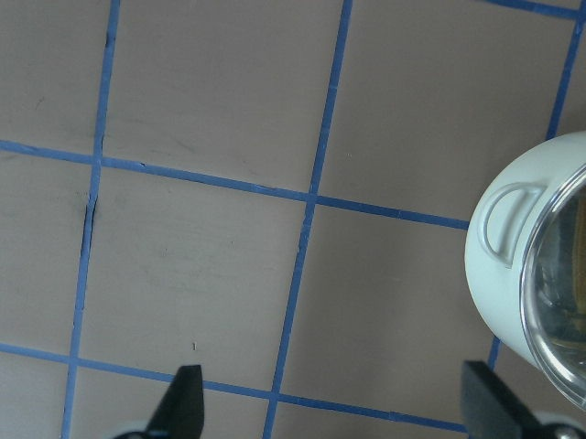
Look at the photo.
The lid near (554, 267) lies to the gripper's right.
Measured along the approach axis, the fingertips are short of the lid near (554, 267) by 275 mm.
